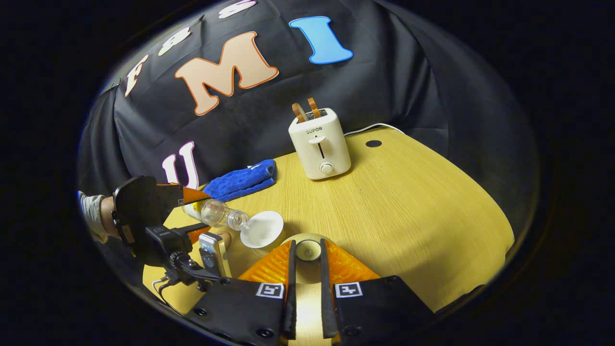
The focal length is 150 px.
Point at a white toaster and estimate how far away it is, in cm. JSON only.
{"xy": [317, 135], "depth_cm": 33.1}
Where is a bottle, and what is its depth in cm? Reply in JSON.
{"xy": [210, 210], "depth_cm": 21.3}
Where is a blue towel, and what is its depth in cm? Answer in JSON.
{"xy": [240, 183], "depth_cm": 49.7}
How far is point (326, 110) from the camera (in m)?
0.427
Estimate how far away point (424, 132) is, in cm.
54.0
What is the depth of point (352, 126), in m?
0.570
